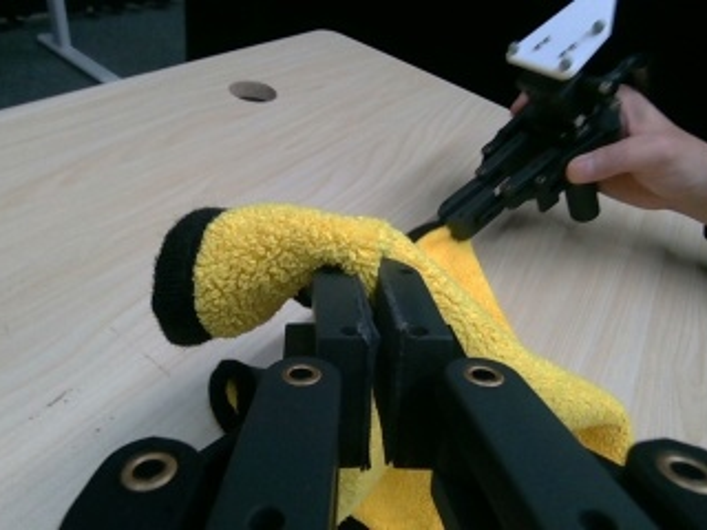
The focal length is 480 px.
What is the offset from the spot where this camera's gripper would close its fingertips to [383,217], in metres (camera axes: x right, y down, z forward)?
(0.021, -0.045, 0.270)

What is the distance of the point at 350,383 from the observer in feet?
0.258

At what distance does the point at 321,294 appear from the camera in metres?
0.094

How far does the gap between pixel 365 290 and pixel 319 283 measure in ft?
0.035

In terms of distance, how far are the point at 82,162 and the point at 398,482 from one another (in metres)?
0.312

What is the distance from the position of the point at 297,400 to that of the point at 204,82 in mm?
487

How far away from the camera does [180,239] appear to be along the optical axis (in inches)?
4.60

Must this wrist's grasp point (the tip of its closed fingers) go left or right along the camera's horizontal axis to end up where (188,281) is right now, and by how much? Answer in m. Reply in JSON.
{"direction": "left", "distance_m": 0.041}

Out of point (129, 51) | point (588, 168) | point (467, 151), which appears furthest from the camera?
point (129, 51)

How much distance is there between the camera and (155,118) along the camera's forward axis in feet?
1.350

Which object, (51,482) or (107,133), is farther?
(107,133)

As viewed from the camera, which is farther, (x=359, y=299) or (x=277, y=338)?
(x=277, y=338)

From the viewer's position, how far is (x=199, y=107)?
44.3 cm

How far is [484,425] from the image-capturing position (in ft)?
0.203

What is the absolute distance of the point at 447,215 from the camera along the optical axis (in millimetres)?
352

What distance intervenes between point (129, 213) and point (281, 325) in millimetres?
138

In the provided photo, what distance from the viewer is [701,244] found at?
472 mm

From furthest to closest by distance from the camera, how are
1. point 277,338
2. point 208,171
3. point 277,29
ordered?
point 277,29
point 208,171
point 277,338

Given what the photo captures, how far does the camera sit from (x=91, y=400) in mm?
221

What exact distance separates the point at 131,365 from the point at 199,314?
0.149 m

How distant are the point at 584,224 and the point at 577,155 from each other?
140mm

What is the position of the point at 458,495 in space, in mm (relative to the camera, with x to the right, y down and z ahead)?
(15, 34, 71)

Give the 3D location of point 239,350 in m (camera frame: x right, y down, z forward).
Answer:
(-0.063, 0.047, 0.262)

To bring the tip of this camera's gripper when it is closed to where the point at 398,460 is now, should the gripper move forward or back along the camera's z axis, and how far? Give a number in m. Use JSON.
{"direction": "back", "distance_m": 0.032}

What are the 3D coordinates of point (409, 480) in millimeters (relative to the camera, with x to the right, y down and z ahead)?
(25, 99, 221)

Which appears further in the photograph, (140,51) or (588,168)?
(140,51)

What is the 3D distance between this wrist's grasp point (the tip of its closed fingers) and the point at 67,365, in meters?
0.192
